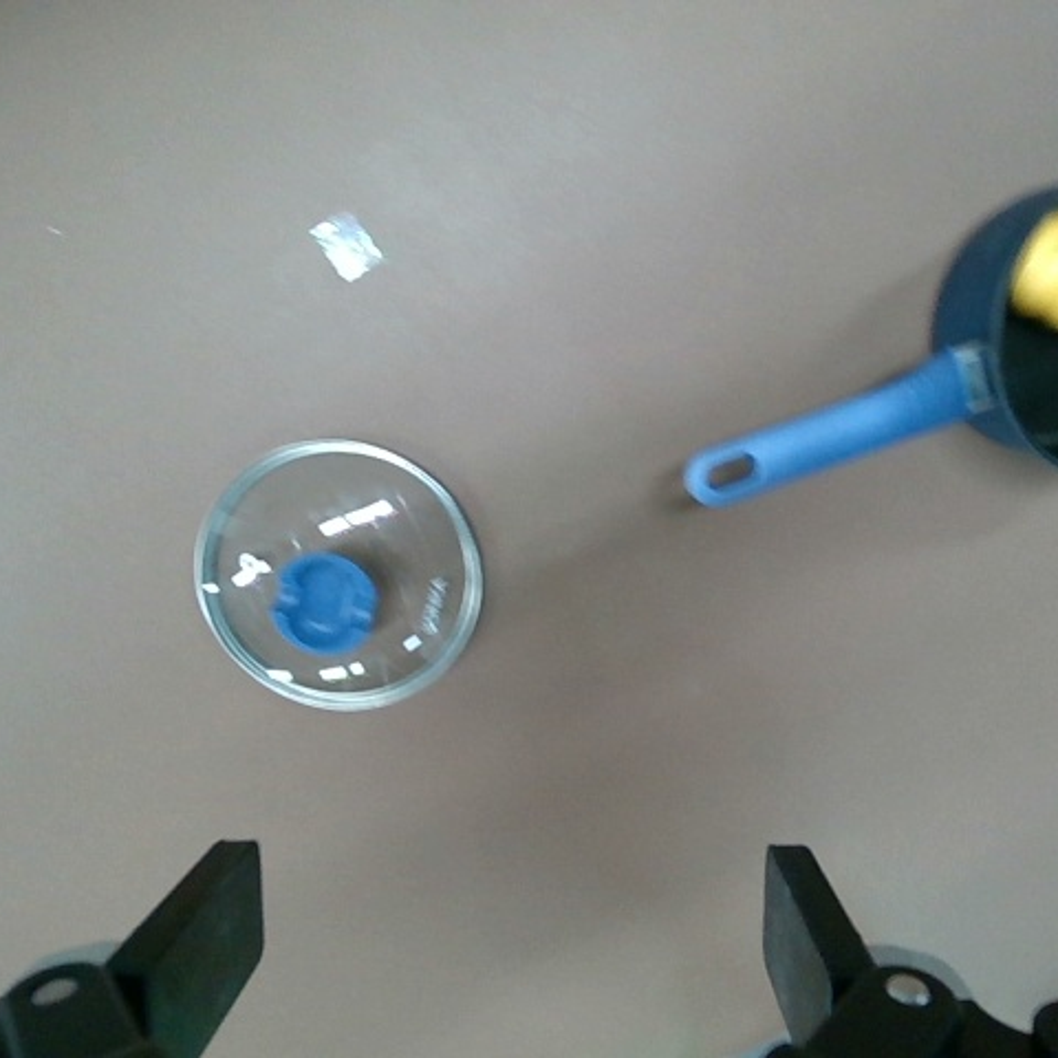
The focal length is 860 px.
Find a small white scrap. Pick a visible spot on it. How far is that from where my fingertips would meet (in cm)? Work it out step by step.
Where the fingertips would meet: at (517, 861), depth ≈ 16.4 cm
Small white scrap: at (340, 236), depth ≈ 48.2 cm
Forward = object depth - fingertip depth = 48.2 - 16.4 = 31.8 cm
Right of the fingertips ≈ -12.0 cm
Down from the fingertips ≈ -23.3 cm
Distance = √(forward² + right² + down²) = √(31.8² + (-12.0)² + (-23.3)²) = 41.2 cm
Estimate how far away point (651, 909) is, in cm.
60.9
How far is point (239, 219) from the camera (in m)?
0.476
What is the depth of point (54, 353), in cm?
48.8
